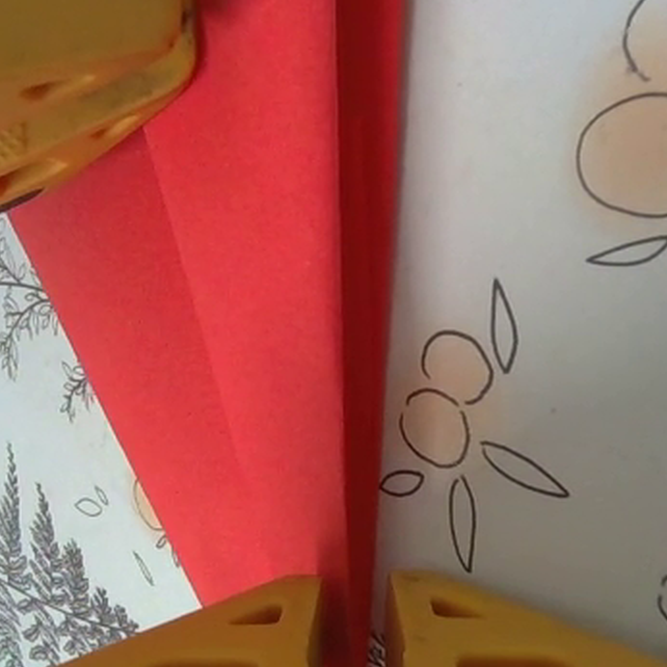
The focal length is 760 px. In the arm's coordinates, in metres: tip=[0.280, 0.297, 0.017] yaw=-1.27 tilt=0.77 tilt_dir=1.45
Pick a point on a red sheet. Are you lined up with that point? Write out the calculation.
Red sheet: pixel (216, 282)
Where the gripper would land if lowered straight down: (357, 610)
Gap right in the image ≈ -0.019 m
Gap up in the image ≈ 0.039 m
Image right, in the arm's axes = (cos(yaw), sin(yaw)) = (cos(-1.27), sin(-1.27)) = (0.296, -0.955)
Image up, in the arm's axes = (-sin(yaw), cos(yaw)) = (0.955, 0.296)
Move = gap right × image right + gap up × image up = -0.019 × (0.296, -0.955) + 0.039 × (0.955, 0.296) = (0.032, 0.030) m
Target = tip + move = (0.280, 0.297) + (0.032, 0.030) = (0.312, 0.327) m
Length of the move = √(0.032² + 0.030²) = 0.044 m
Lined up (within 0.02 m)? 0.044 ≥ 0.02, so no
